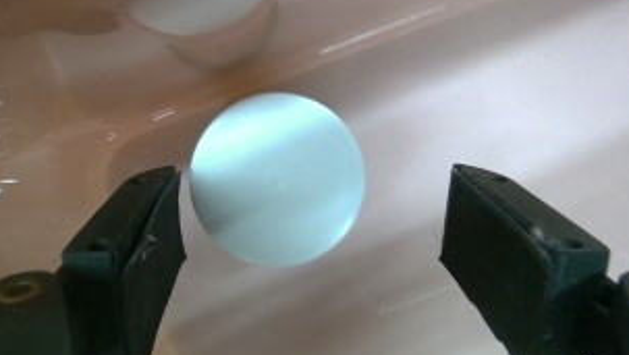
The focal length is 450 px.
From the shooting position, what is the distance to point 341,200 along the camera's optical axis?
0.103m

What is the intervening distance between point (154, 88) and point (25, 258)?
7.6cm

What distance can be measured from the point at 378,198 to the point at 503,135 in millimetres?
50

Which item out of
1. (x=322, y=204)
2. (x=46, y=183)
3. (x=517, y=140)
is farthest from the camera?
(x=517, y=140)

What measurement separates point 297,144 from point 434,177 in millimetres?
80

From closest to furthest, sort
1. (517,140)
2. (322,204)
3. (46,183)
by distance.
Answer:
(322,204)
(46,183)
(517,140)

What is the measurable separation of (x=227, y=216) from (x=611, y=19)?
0.153 m

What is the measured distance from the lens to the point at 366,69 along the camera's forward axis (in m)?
0.156

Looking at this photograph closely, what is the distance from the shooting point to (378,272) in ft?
0.548

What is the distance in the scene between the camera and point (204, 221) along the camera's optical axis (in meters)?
0.100

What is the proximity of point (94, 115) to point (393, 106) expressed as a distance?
10.2 centimetres

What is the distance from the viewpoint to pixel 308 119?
3.92 inches

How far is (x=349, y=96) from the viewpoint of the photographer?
156 mm

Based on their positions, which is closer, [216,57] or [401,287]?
[216,57]

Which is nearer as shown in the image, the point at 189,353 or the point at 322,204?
the point at 322,204

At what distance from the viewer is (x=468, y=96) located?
6.40 inches

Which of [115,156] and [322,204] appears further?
[115,156]

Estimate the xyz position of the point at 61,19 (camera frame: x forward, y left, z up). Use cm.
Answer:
(13.8, 8.3, 5.2)

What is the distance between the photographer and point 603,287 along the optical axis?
0.242 feet

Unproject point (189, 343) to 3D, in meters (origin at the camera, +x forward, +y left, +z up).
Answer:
(0.160, 0.045, -0.060)

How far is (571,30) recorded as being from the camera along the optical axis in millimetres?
165

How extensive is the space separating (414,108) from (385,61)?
0.019 metres

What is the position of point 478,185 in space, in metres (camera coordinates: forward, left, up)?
(0.095, -0.033, -0.002)
